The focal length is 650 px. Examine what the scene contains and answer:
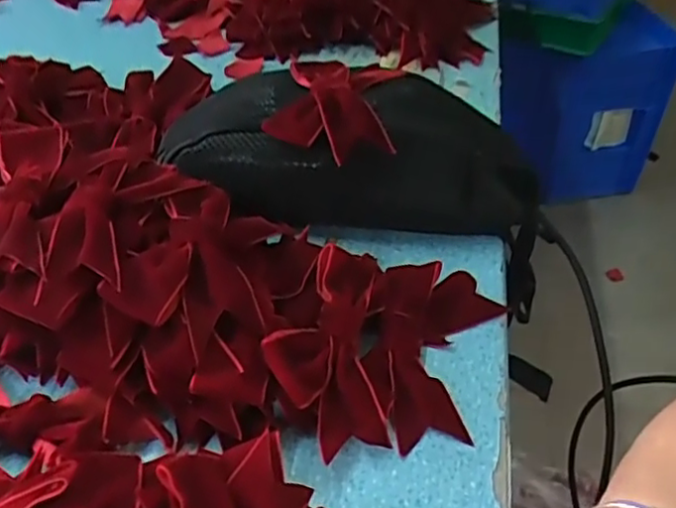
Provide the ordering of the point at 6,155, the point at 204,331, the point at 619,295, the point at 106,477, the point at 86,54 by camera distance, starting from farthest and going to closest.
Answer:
the point at 619,295 → the point at 86,54 → the point at 6,155 → the point at 204,331 → the point at 106,477

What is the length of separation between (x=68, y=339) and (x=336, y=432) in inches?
5.92

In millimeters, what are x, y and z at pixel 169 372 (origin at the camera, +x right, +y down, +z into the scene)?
(-88, 62, 341)

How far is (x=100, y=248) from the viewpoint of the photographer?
353 mm

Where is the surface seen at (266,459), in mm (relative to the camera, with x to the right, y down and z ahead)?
(-35, 101, 321)

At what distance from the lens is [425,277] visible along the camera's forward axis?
1.389 ft

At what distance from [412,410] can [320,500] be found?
7.1 cm

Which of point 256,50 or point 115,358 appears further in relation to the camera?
point 256,50

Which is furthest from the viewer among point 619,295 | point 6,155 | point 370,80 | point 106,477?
point 619,295

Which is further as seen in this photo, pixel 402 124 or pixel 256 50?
pixel 256 50

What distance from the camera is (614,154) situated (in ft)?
4.502

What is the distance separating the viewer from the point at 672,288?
1369mm

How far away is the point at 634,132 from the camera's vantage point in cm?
134.3

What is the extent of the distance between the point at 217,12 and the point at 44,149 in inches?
14.70

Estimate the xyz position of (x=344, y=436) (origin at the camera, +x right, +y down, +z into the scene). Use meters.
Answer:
(0.003, 0.097, 0.350)

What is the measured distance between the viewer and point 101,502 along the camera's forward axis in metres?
0.304

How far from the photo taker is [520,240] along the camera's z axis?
0.489 m

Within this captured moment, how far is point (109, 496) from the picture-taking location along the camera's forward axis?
307 mm

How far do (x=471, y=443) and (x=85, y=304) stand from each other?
222 millimetres

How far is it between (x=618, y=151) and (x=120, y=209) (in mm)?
1256

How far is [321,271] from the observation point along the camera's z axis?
1.263 ft

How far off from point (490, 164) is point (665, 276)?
3.575 ft
